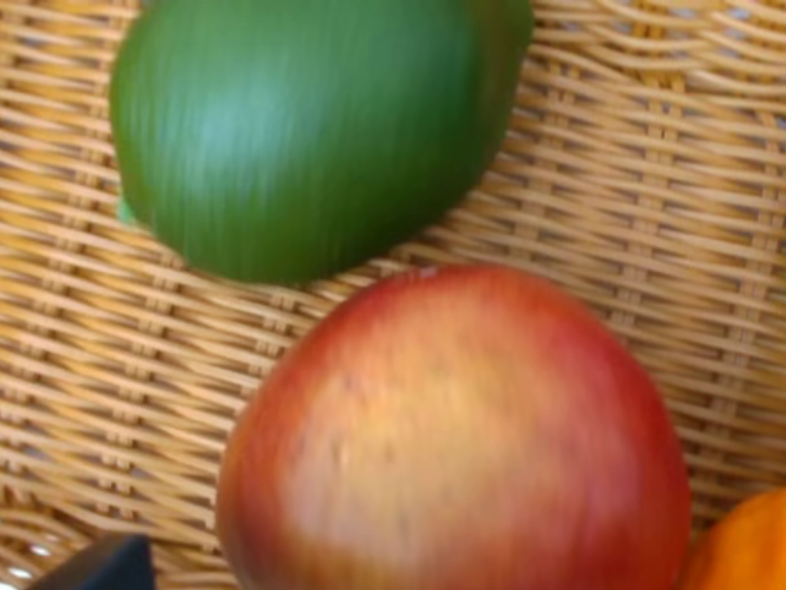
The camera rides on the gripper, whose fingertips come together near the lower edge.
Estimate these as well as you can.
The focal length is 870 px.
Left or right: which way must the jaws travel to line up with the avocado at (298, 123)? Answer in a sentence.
For alignment with the avocado at (298, 123), the direction of travel is left.

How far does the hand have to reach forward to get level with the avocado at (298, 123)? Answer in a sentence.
Along the tool axis, the avocado at (298, 123) sits beyond the tool tip by 5.6 cm.

